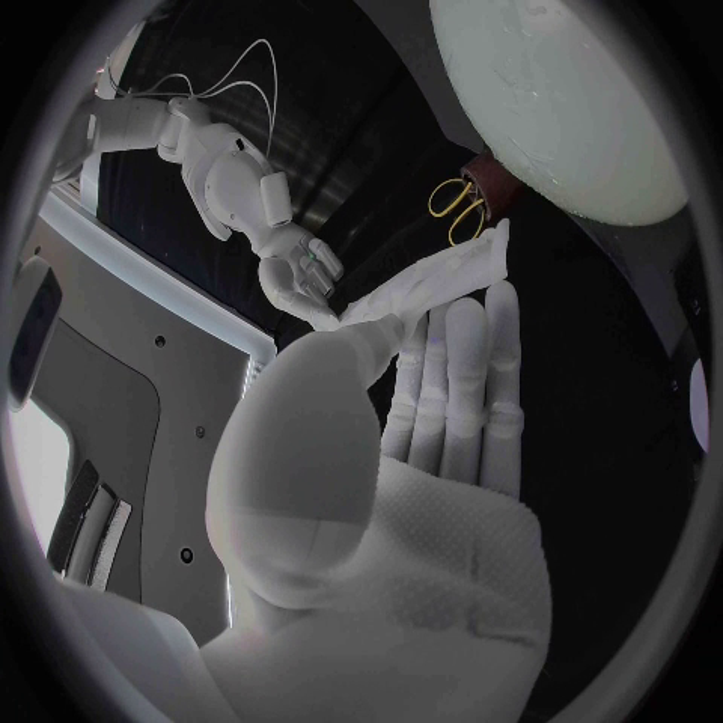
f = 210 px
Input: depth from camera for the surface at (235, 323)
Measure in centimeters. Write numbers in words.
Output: one hundred thirty-four centimetres
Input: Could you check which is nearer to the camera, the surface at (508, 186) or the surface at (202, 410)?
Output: the surface at (508, 186)
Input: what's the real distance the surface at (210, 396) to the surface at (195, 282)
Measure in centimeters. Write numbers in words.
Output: sixty-seven centimetres
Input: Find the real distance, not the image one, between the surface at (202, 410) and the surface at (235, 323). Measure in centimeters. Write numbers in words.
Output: fifty-eight centimetres
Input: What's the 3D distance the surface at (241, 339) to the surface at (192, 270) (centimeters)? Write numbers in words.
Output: fifty-four centimetres
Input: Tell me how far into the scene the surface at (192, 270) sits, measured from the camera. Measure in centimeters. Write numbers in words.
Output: one hundred four centimetres
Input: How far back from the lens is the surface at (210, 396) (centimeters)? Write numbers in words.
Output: one hundred five centimetres
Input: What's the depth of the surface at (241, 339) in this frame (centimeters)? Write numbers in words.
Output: one hundred thirty-five centimetres
